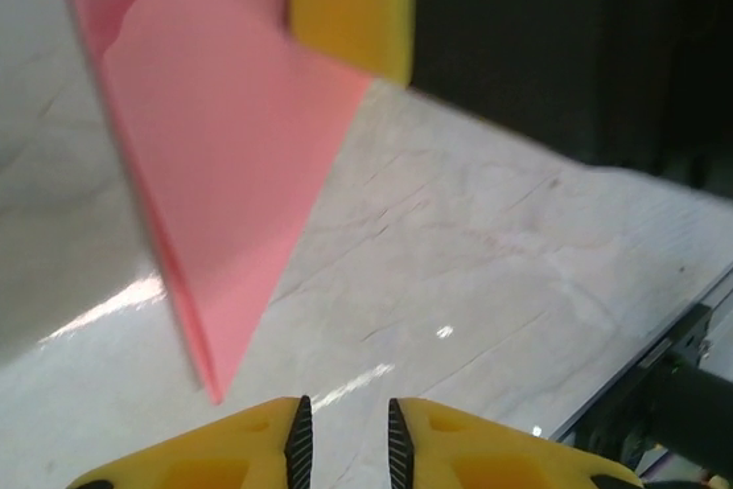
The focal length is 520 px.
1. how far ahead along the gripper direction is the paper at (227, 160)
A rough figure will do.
5 cm
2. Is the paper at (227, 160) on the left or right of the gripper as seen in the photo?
left
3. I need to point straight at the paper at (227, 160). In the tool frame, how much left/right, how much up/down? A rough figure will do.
left: 3 cm / up: 3 cm
